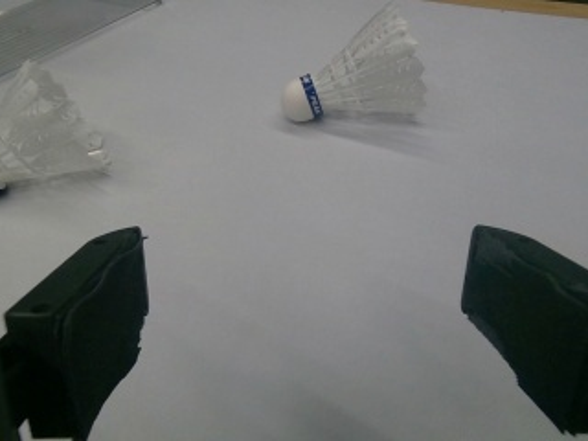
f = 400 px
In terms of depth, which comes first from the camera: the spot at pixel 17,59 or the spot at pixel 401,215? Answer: spot at pixel 401,215
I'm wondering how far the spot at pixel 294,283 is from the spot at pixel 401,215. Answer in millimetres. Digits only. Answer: 64
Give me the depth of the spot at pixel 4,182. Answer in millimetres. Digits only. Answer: 204
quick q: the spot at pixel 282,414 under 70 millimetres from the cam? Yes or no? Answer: No.
